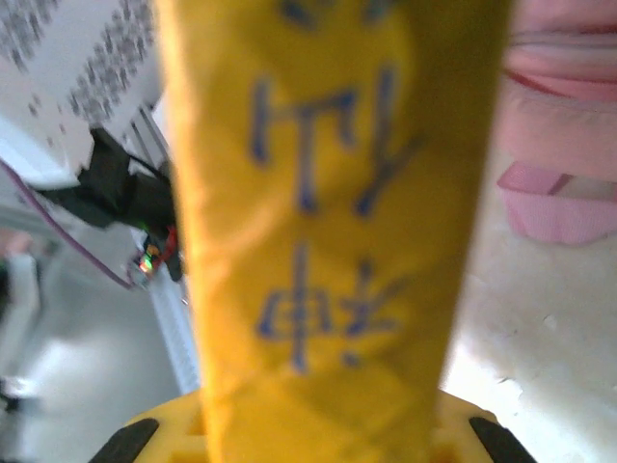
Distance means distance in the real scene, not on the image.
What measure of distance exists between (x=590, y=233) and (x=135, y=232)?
1.738ft

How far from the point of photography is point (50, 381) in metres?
0.595

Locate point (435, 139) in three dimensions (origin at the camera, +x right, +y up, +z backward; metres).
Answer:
(0.015, 0.011, -0.044)

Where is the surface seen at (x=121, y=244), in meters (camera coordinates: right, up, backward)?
(-0.281, -0.013, -0.567)

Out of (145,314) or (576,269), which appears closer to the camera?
(576,269)

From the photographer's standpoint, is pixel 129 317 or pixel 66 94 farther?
pixel 66 94

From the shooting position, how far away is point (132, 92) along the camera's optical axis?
2.162 feet

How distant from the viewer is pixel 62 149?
12.76 inches

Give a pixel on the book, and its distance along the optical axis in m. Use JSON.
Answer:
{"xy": [328, 212], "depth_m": 0.046}

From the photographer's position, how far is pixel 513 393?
0.633 ft

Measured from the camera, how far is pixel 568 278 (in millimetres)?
192

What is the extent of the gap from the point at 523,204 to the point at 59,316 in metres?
0.726

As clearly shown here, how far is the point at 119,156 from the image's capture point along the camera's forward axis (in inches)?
15.45

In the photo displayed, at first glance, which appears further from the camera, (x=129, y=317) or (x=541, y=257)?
(x=129, y=317)

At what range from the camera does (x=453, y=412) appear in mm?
65

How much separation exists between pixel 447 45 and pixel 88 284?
0.686m

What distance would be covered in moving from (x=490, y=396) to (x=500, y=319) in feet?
0.135

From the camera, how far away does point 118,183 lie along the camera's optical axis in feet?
1.272
